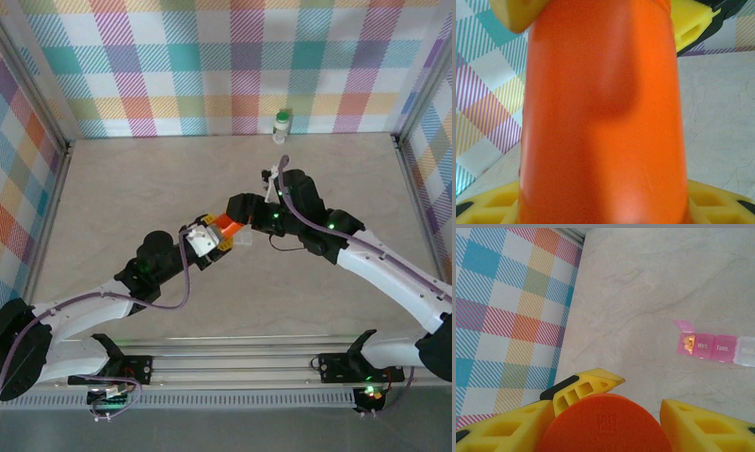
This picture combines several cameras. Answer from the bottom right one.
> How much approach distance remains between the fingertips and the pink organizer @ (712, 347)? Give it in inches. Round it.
7 in
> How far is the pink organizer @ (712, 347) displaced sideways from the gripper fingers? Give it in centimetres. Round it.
right by 17 cm
